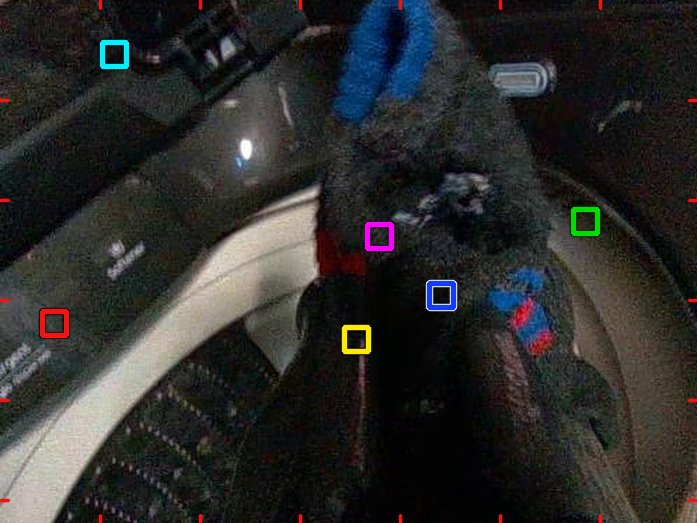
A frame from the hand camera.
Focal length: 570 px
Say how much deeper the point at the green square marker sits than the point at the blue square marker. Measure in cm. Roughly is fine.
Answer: It's 24 cm farther away.
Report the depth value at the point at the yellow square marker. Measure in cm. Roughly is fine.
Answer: Roughly 8 cm.
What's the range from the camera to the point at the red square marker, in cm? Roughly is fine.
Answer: About 35 cm.
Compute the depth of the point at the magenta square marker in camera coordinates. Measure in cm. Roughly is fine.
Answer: 9 cm from the camera.
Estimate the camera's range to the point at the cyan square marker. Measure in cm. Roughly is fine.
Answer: Maybe 34 cm.
